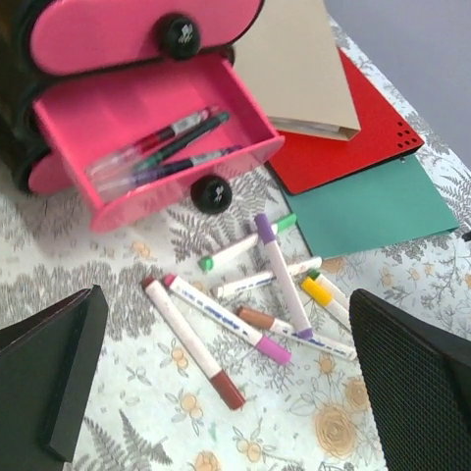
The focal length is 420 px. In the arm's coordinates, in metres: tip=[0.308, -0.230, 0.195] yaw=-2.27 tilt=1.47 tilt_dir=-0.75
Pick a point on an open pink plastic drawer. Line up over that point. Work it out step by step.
Open pink plastic drawer: pixel (108, 112)
Where the gripper would land: (120, 402)
Error right in the image ≈ -0.052 m
Error up in the image ≈ 0.189 m
Image right, in the arm's axes = (cos(yaw), sin(yaw)) = (cos(-2.27), sin(-2.27)) = (-0.644, -0.765)
Image up, in the arm's axes = (-sin(yaw), cos(yaw)) = (0.765, -0.644)
Move = error right × image right + error up × image up = -0.052 × (-0.644, -0.765) + 0.189 × (0.765, -0.644) = (0.178, -0.082) m
Target = tip + move = (0.308, -0.230) + (0.178, -0.082) = (0.486, -0.312) m
Distance to move = √(0.178² + (-0.082)²) = 0.196 m
Lined up before moving (within 0.02 m)? 0.196 ≥ 0.02, so no
